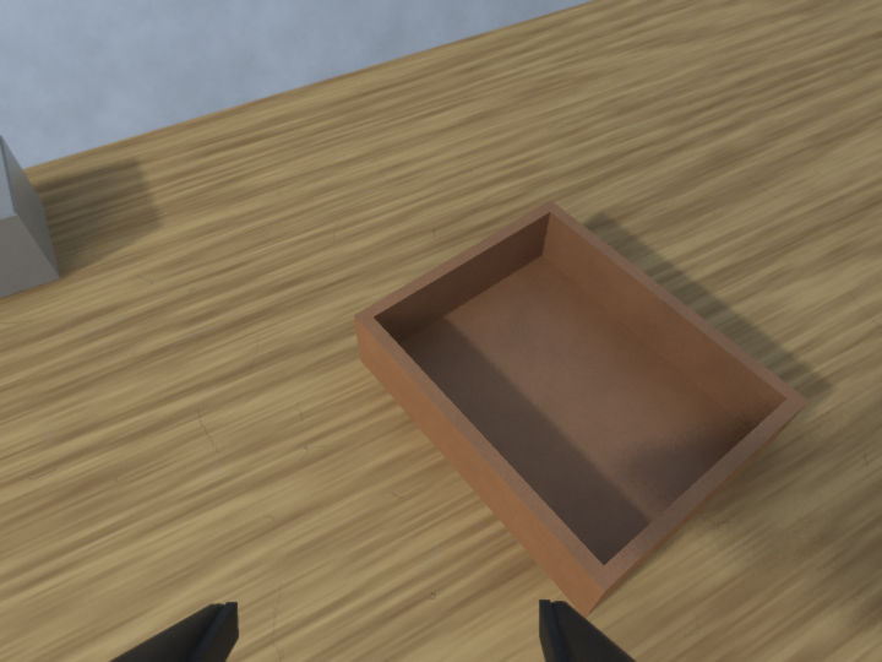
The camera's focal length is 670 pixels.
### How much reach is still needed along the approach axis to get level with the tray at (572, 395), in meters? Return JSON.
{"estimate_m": 0.136}

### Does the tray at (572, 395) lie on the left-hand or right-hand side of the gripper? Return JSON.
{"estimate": "right"}

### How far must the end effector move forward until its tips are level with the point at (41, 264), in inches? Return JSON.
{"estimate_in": 6.4}

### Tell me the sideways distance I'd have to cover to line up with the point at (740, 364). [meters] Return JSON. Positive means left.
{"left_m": -0.105}

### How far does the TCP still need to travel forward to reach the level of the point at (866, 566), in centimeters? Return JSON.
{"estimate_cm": 10.0}

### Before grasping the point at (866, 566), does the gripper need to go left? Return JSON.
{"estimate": false}

